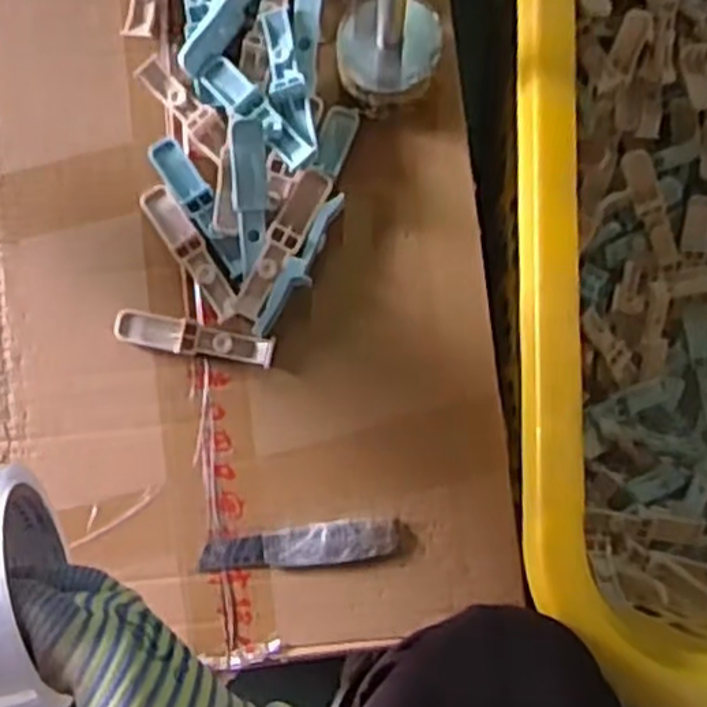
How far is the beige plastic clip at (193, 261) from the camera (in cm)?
54.5
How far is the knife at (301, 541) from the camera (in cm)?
51.9
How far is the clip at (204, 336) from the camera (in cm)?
54.0
